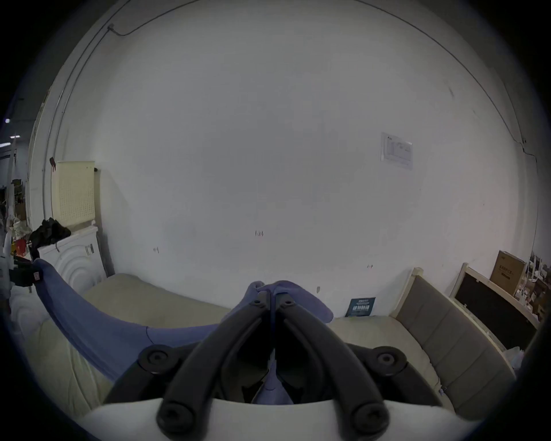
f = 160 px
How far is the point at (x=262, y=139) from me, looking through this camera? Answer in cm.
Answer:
About 68.7 centimetres.
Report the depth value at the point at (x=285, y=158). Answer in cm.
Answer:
About 69.9 centimetres.
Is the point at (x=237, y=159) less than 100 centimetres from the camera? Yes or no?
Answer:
Yes.
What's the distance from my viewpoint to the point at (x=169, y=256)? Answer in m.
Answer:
About 0.828 metres.
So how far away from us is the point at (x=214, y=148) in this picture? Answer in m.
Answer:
About 0.703 metres.
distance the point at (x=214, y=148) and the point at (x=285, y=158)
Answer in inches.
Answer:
About 13.6 inches.
